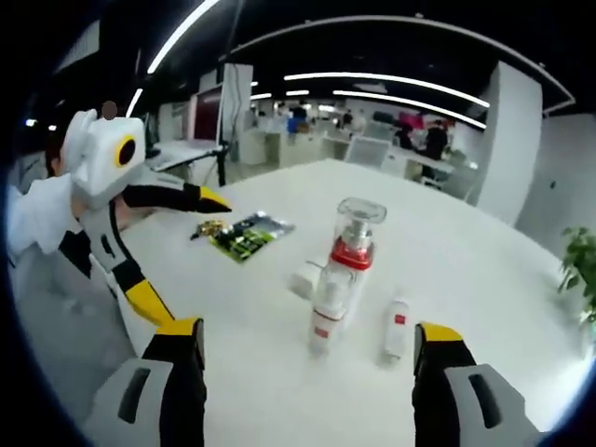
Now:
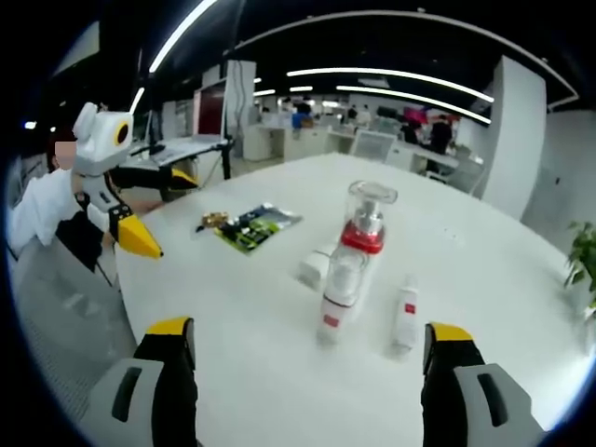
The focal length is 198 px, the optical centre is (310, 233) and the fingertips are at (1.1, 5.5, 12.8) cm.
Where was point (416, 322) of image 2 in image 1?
[406, 332]
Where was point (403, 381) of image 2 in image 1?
[393, 389]
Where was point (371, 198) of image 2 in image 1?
[359, 218]
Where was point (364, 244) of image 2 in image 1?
[353, 261]
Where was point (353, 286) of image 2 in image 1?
[342, 301]
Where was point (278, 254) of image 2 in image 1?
[272, 264]
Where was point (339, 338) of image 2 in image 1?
[329, 349]
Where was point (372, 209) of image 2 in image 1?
[360, 228]
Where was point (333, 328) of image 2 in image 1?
[324, 339]
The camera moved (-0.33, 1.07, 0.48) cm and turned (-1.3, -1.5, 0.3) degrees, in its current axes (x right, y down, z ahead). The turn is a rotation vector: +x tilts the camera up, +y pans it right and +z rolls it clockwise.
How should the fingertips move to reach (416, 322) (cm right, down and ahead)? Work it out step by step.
Same point in image 1: (406, 332)
Lens distortion: too large to triangulate
Estimated depth ≈ 19.4 cm
Right of the camera ≈ 12.6 cm
Down from the camera ≈ 10.6 cm
Offset = (right, down, depth) - fingertips = (12.6, 10.6, 19.4) - (1.1, 5.5, 12.8) = (11.5, 5.1, 6.6) cm
If I closed now, would that point be between the fingertips? no
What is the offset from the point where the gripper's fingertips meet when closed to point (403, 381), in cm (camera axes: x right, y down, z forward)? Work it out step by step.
Same point in image 1: (393, 389)
Lens distortion: too large to triangulate
Estimated depth ≈ 15.4 cm
Right of the camera ≈ 10.3 cm
Down from the camera ≈ 16.4 cm
Offset = (right, down, depth) - fingertips = (10.3, 16.4, 15.4) - (1.1, 5.5, 12.8) = (9.2, 10.9, 2.6) cm
If I closed now, would that point be between the fingertips? no
